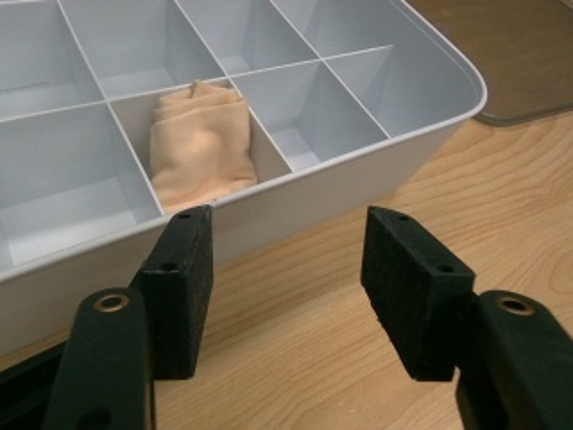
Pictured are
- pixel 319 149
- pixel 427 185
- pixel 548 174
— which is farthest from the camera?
pixel 548 174

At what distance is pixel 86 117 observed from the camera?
166 millimetres

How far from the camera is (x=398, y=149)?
182mm

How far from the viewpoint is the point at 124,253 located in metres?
0.124

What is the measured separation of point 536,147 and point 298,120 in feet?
0.696

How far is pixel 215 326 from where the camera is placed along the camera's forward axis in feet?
0.606

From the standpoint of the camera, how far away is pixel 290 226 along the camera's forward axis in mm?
205

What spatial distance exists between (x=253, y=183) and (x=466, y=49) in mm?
311

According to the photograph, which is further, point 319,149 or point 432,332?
point 319,149

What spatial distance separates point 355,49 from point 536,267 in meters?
0.189

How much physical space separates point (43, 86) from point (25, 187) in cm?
8.3

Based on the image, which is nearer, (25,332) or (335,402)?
(25,332)

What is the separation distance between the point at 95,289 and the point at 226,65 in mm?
204

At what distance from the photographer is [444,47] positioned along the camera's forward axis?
0.748 ft

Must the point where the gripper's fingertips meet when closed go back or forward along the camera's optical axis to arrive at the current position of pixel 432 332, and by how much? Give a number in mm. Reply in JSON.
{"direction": "back", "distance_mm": 39}

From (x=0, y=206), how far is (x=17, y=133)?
0.159 ft

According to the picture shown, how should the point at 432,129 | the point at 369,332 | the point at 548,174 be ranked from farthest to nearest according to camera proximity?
the point at 548,174, the point at 369,332, the point at 432,129

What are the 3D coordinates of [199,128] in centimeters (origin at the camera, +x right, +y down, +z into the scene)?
(-4.1, -4.1, 17.9)

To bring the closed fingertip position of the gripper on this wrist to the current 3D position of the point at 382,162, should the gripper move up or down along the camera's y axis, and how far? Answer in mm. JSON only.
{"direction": "up", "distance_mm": 32}

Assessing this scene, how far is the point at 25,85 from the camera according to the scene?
0.719ft

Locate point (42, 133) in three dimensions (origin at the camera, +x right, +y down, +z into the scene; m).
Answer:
(-0.107, -0.036, 0.160)

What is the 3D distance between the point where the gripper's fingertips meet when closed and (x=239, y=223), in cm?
4.6

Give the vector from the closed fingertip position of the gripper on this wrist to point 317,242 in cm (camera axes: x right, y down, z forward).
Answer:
(1.8, 0.8, 11.3)

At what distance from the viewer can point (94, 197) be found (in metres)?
0.198

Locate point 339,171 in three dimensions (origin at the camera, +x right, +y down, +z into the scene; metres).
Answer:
(0.021, -0.018, 0.164)

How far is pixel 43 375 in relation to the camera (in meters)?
0.060

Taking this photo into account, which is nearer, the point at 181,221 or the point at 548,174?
the point at 181,221
